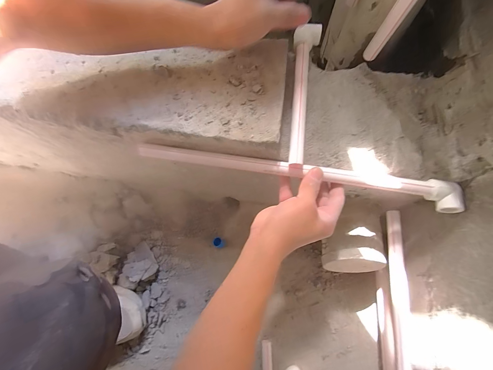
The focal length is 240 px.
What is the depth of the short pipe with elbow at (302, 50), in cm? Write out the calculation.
Endpoints: (311, 23), (291, 172)
Physical size ≈ 22.9 cm
Size in pixels = √((311 - 291)² + (172 - 23)²) = 150 px
Depth = focal length × physical size / size in pixels = 240 × 22.9 / 150 = 36.6 cm
